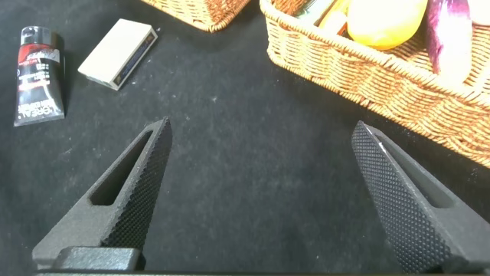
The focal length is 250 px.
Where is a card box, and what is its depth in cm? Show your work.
Position in the image: (119, 51)
Opposite edges: (96, 81), (141, 23)
Size in the image = sqrt((141 - 96)^2 + (81 - 23)^2) = 73 px
Physical size ≈ 9.7 cm
Depth = focal length * physical size / size in the image = 250 * 9.7 / 73 = 33.2 cm
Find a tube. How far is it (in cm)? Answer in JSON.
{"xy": [37, 77], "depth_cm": 31.4}
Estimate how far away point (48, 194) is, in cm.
27.3
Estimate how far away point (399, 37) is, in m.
0.226
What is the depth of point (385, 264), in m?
0.185
